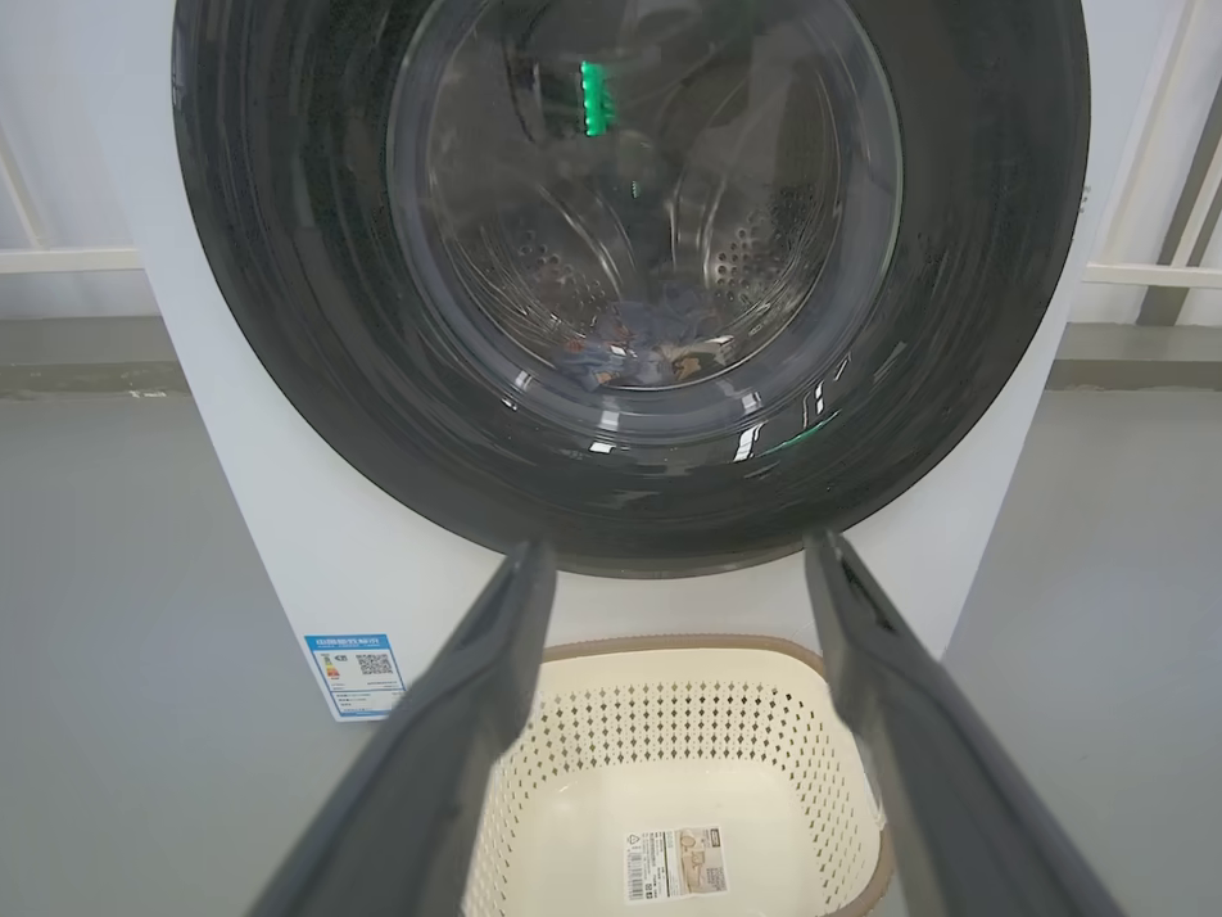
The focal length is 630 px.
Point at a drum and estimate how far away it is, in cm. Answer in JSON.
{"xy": [765, 249], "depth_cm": 41.0}
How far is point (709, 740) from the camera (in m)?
0.549
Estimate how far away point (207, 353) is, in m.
0.370
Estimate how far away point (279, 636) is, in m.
0.648
